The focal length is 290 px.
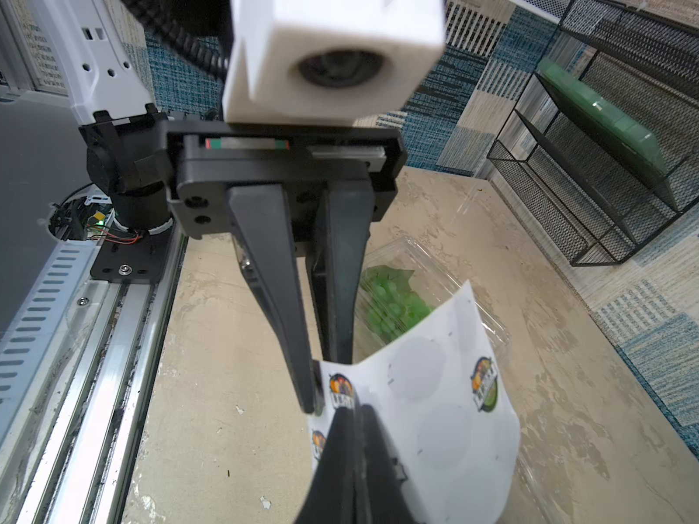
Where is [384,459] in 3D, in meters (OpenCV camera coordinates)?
(0.009, 0.045, 0.072)

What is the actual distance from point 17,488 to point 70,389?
71 millimetres

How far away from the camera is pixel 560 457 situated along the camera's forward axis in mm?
368

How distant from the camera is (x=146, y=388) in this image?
30.1 cm

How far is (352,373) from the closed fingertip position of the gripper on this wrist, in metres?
0.016

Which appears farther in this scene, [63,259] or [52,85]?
[52,85]

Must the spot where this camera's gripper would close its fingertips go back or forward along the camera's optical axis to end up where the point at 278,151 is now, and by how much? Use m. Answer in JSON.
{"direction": "forward", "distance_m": 0.024}

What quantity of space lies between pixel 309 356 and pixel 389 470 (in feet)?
0.157

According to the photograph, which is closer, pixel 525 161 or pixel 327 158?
pixel 327 158

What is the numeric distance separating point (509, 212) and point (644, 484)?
1.760 ft

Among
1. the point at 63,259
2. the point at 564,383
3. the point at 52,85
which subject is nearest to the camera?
the point at 63,259

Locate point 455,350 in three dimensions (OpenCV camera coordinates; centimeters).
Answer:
(4.4, 3.4, 12.1)

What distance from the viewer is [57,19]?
265 millimetres

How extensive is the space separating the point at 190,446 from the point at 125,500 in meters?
0.054

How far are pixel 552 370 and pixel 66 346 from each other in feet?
2.055

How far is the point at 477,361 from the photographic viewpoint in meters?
0.124

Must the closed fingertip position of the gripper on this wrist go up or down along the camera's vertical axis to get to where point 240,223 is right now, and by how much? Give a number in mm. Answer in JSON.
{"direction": "up", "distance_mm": 63}

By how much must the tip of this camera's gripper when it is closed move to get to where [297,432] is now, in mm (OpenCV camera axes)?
(-56, 116, 213)

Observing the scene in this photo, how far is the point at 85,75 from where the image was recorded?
28.2 centimetres

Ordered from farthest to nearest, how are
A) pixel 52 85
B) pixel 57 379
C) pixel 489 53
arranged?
1. pixel 489 53
2. pixel 52 85
3. pixel 57 379

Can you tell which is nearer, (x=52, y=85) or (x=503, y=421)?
(x=503, y=421)

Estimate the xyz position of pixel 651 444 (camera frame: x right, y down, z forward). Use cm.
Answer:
(43.3, 24.5, 41.6)

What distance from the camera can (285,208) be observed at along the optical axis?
4.48 inches

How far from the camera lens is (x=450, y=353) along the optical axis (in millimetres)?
120

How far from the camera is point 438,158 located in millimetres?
814

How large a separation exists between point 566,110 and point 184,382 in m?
0.780

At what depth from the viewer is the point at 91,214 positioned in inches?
15.72
